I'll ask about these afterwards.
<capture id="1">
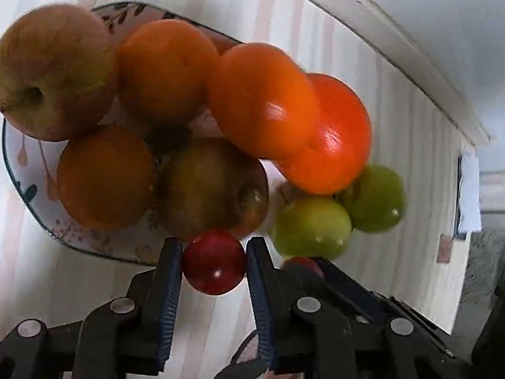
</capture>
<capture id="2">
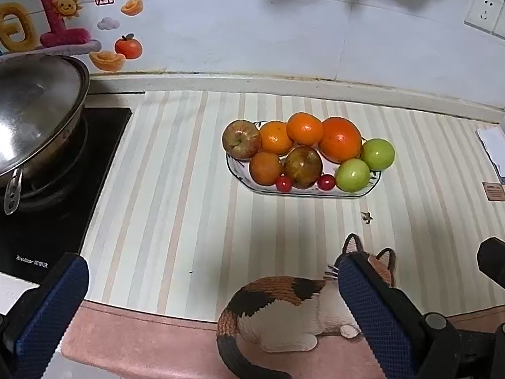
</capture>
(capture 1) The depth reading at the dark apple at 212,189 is 0.153 meters.
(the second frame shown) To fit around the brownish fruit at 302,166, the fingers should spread 0.062 meters.
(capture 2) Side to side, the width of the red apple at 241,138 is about 0.062 meters.
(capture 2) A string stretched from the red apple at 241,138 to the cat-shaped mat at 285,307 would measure 0.263 meters.
